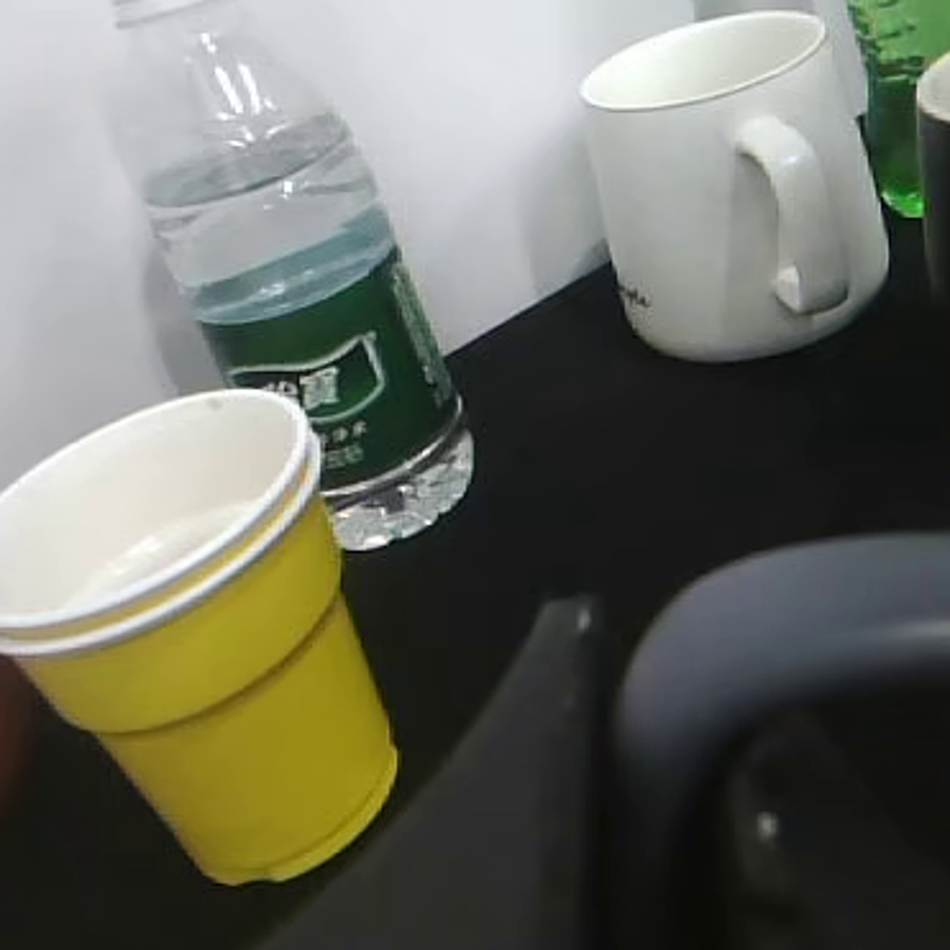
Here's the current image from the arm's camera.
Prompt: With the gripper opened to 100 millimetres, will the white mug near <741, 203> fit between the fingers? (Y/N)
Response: Y

